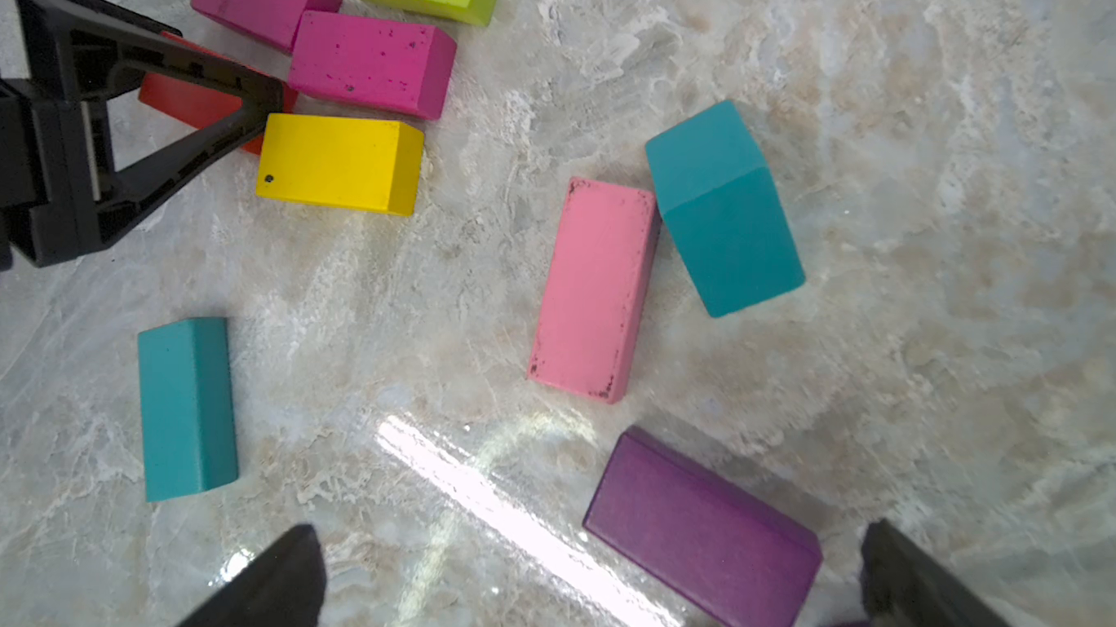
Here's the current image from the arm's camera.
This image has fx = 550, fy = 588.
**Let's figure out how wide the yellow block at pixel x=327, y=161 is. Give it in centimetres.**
3.0

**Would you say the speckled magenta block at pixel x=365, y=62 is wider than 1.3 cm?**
yes

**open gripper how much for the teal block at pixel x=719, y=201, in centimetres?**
3.0

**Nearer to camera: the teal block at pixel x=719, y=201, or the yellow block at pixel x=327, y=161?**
teal block

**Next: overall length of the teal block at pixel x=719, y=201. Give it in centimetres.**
5.6

